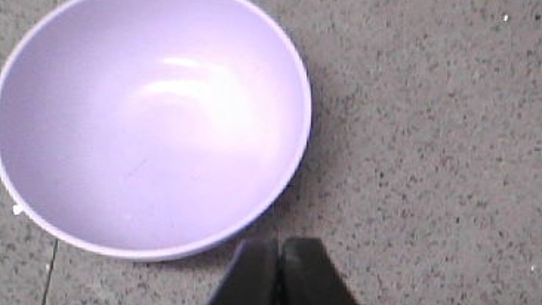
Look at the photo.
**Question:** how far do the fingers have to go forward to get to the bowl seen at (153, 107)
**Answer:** 234 mm.

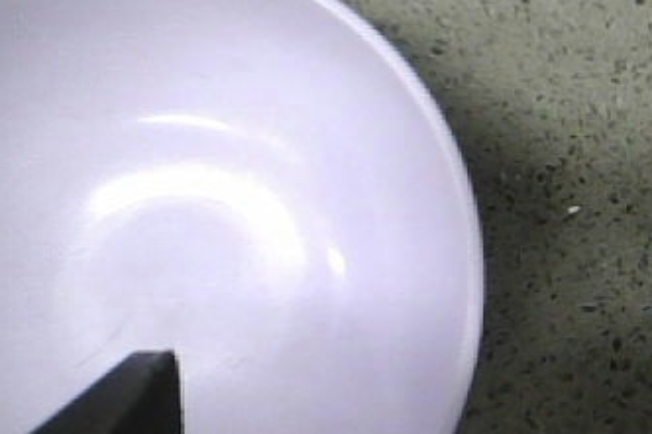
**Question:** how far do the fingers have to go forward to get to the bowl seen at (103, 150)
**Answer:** 111 mm.

